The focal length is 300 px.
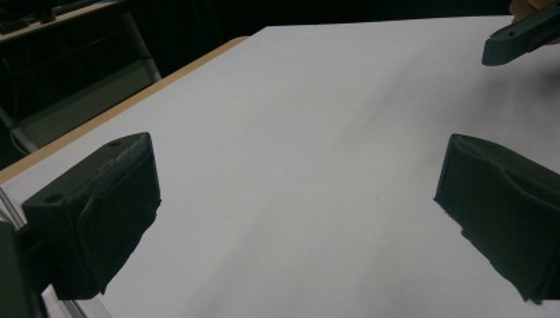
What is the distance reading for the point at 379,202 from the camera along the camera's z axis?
220 millimetres

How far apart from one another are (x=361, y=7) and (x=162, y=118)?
1036mm

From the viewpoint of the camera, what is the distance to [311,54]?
0.473m

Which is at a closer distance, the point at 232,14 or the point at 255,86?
the point at 255,86

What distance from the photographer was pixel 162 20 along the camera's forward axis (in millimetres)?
2214

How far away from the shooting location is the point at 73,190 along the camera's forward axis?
6.3 centimetres

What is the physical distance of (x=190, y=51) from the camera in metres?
2.459

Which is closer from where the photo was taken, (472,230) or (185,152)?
(472,230)

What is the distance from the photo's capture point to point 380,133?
0.283 metres

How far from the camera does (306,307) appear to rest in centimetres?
17.1

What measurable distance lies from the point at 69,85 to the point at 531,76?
2.074 metres

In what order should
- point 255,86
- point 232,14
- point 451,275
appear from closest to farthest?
point 451,275
point 255,86
point 232,14

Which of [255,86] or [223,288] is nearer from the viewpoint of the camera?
[223,288]

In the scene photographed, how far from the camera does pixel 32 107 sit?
1.540m

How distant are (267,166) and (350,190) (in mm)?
80

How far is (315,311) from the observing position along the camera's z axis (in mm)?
168

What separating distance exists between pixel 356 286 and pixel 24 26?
1.495 m

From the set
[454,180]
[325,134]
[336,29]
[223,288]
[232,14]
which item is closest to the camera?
[454,180]

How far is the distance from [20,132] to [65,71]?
495mm

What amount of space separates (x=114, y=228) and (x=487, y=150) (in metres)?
0.096

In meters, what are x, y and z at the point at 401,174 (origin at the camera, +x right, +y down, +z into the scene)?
(0.095, 0.012, 0.236)

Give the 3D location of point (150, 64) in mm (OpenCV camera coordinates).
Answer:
(-763, -557, 1745)

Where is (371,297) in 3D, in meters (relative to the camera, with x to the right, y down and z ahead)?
(0.051, 0.078, 0.168)
